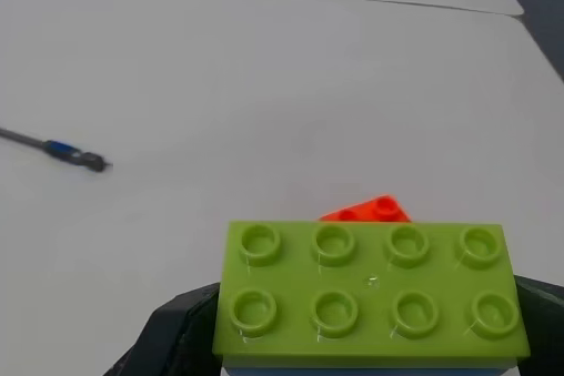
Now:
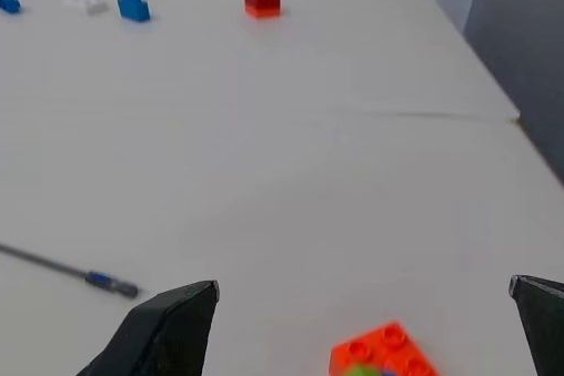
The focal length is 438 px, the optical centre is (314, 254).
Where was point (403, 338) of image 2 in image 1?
[396, 210]
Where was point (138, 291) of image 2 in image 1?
[105, 164]
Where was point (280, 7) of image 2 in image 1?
out of view
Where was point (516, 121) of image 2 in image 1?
[520, 18]
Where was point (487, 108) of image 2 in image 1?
[489, 4]
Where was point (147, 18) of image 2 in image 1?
out of view
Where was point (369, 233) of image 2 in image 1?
[359, 120]
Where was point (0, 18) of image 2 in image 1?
out of view
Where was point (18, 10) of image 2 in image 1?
out of view
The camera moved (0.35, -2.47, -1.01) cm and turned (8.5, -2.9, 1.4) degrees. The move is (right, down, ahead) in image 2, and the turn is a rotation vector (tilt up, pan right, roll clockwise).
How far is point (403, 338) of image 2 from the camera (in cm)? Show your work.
Match in image 1: (396, 210)
Lens distortion: small
With the camera's turn undone = (396, 210) rotated by (-8.5, 2.9, -1.4) degrees = (419, 273)
Parallax in y = 273 - 338 = -65 px
Pixels from centre = 273 - 254 = 19 px
Depth = (focal length * move down - pixels from centre * move ahead) / parallax = (438 * (-2.47) - 19 * (-1.01)) / (-65) = (-1081.86 - (-19.19)) / (-65) = -1062.67 / (-65) = 16.3 cm
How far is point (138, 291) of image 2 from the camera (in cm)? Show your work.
Match in image 1: (105, 164)
Lens distortion: small
With the camera's turn undone = (105, 164) rotated by (-8.5, 2.9, -1.4) degrees = (134, 236)
Parallax in y = 236 - 291 = -55 px
Pixels from centre = 236 - 254 = -18 px
Depth = (focal length * move down - pixels from centre * move ahead) / parallax = (438 * (-2.47) - (-18) * (-1.01)) / (-55) = (-1081.86 - 18.18) / (-55) = -1100.04 / (-55) = 20.0 cm
